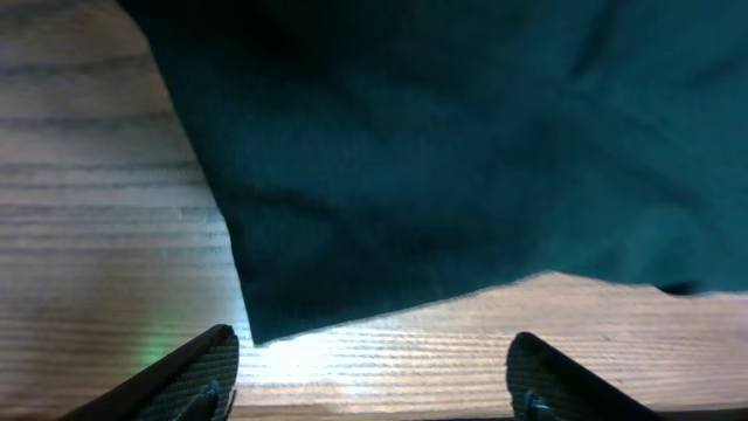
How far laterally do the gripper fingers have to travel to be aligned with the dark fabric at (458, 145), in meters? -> right by 0.023 m
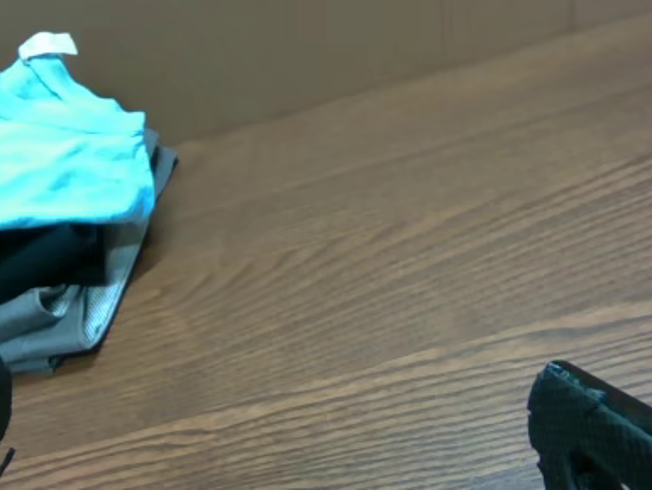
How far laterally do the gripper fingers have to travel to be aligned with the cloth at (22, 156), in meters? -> left by 0.178 m
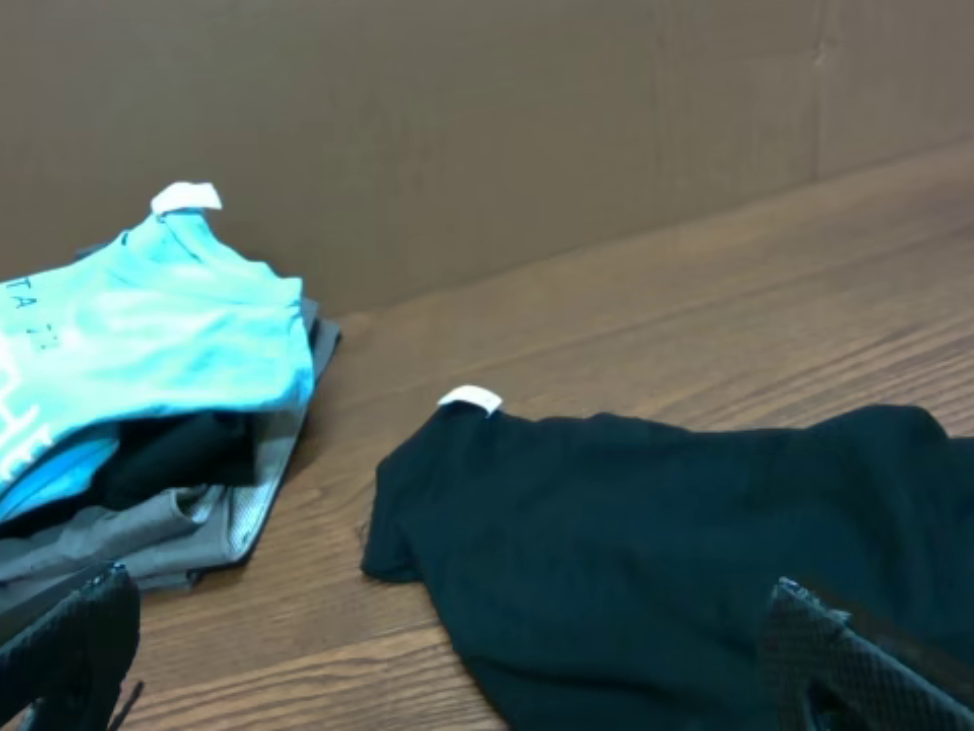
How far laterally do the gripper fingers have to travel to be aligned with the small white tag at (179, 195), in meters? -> left by 0.192 m
